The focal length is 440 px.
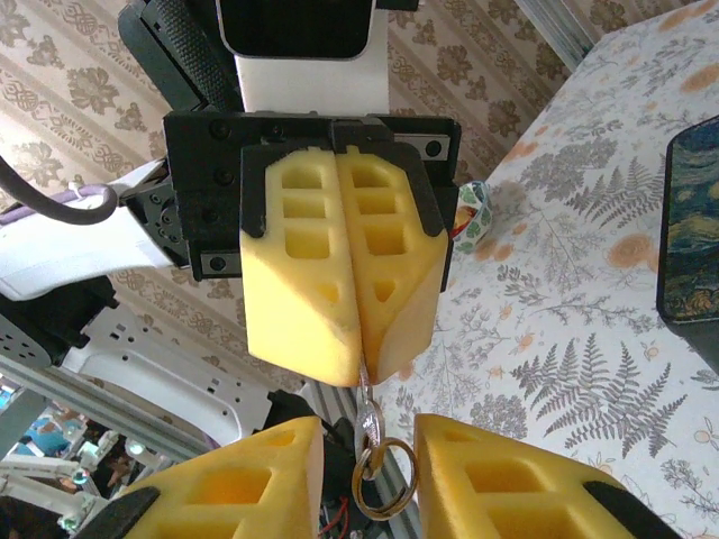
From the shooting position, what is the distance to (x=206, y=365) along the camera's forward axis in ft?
1.501

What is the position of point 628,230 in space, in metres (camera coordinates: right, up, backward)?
(0.265, 0.038, -0.433)

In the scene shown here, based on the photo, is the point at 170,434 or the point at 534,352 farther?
the point at 170,434

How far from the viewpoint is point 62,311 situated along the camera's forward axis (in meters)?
0.385

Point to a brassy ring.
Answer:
(383, 477)

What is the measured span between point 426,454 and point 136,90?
76.0 cm

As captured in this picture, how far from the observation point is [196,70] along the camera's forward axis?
0.192 m

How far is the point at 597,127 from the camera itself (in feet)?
1.923

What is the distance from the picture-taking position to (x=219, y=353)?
0.790 m

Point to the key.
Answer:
(365, 410)

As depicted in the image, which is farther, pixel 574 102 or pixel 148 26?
pixel 574 102

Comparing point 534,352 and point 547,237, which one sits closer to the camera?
point 534,352

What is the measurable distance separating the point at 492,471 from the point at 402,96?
775 millimetres

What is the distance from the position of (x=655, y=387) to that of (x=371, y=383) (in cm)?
31.7

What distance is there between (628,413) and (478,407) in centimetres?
15.1

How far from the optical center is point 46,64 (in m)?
0.635

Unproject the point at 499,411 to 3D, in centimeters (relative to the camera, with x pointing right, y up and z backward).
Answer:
(13.2, -13.7, -42.2)

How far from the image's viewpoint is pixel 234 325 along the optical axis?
0.784 m

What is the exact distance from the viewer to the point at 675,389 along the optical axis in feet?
1.014
